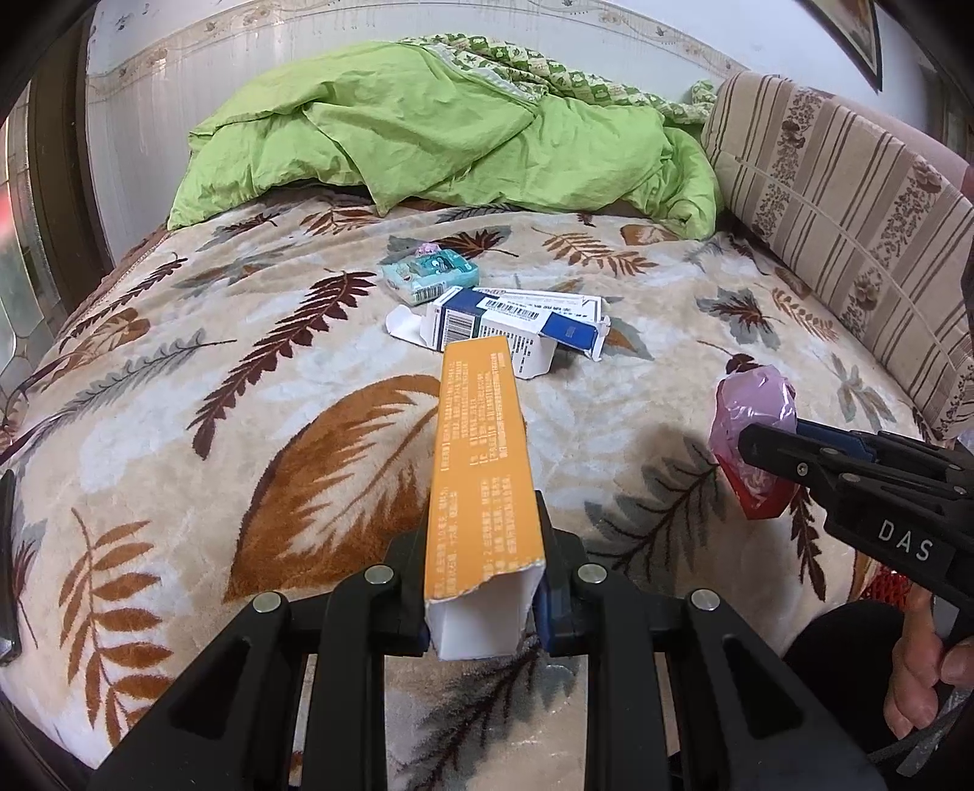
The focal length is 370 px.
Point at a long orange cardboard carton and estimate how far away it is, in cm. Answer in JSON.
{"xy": [481, 463], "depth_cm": 8.7}
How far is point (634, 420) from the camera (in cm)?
22.0
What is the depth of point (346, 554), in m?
0.14
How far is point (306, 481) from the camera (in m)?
0.17
